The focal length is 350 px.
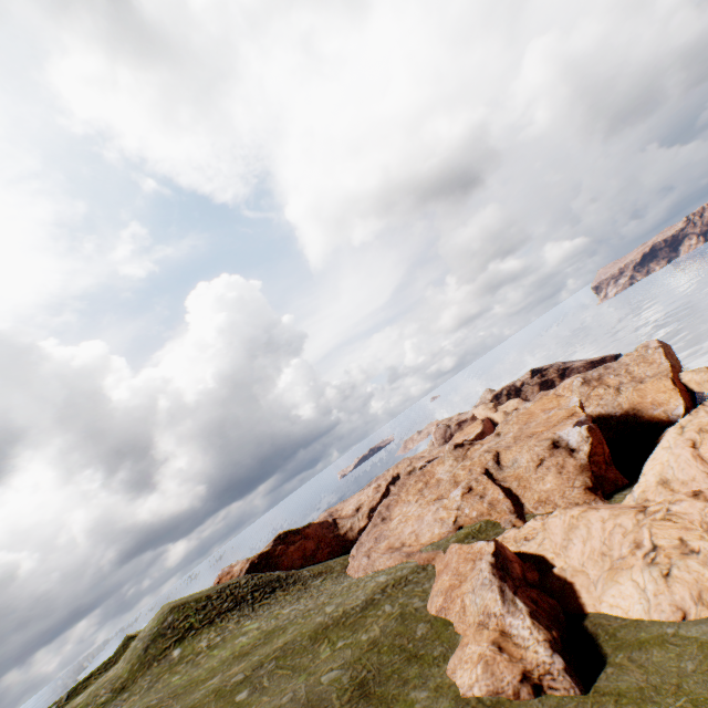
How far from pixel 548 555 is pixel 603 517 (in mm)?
4713

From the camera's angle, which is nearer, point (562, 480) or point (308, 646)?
point (308, 646)

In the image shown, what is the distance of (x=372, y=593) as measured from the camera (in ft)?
94.5

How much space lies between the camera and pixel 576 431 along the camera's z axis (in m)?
36.6

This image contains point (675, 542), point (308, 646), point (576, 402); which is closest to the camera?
point (675, 542)

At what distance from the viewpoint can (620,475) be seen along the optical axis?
3331cm

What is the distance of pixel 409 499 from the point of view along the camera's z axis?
188 feet

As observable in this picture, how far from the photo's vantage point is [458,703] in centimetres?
1380

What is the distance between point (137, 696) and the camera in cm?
3092

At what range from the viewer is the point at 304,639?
24.9 meters

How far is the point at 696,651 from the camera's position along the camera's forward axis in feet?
39.1

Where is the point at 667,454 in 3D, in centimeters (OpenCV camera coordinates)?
(1977, 631, 2231)

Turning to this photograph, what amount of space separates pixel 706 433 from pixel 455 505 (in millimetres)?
25532

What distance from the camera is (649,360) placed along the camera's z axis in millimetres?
57938

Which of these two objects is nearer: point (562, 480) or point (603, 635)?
point (603, 635)

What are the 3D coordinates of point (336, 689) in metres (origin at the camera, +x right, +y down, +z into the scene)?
(-0.82, 16.05, 16.92)

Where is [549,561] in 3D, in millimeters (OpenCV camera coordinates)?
(12307, 13074, 22312)

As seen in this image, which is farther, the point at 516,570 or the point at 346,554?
the point at 346,554

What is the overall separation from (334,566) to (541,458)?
98.3ft

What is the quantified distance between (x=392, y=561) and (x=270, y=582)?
1831 centimetres

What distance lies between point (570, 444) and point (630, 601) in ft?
77.3

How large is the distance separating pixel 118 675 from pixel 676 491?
2056 inches

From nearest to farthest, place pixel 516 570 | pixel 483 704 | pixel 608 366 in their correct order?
pixel 483 704 → pixel 516 570 → pixel 608 366
